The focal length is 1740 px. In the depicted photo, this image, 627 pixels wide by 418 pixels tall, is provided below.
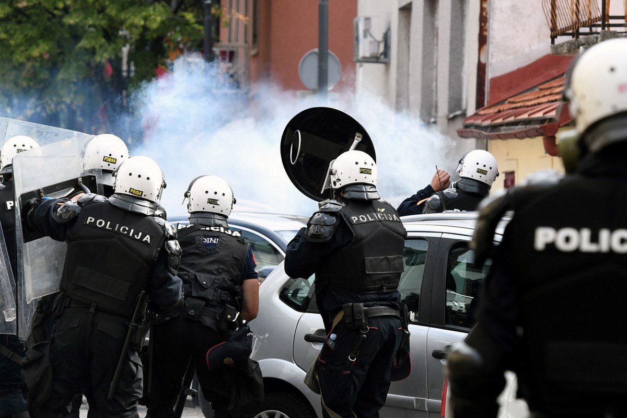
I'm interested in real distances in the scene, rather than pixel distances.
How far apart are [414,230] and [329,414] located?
132 centimetres

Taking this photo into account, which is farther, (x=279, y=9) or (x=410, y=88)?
(x=279, y=9)

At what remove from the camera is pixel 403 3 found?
35312 millimetres

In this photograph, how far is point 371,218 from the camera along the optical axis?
10242 millimetres

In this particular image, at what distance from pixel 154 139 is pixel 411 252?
38.4 metres

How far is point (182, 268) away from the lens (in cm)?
1109

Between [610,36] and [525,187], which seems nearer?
[525,187]

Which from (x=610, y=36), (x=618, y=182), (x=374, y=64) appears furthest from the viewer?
(x=374, y=64)

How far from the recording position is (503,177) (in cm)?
2531

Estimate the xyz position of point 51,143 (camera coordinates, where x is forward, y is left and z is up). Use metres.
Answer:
(11.24, 1.69, 0.42)

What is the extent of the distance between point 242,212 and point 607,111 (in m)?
14.1

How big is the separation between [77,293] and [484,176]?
5.48 meters

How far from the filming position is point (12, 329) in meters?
11.1

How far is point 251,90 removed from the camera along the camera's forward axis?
5697cm

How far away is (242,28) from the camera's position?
62.3m

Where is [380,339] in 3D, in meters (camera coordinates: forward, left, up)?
(9.87, -0.38, -0.74)

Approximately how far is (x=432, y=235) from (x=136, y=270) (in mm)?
1754

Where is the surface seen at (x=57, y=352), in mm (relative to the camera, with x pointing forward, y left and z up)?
(9789, 1442, -810)

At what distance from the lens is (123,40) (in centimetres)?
4650

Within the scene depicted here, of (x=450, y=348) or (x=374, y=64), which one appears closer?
(x=450, y=348)

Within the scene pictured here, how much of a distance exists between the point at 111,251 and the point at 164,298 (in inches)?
17.5

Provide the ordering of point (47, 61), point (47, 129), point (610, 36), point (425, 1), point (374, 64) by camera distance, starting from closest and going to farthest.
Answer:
point (47, 129) < point (610, 36) < point (425, 1) < point (374, 64) < point (47, 61)

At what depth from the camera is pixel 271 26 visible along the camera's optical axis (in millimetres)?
53125
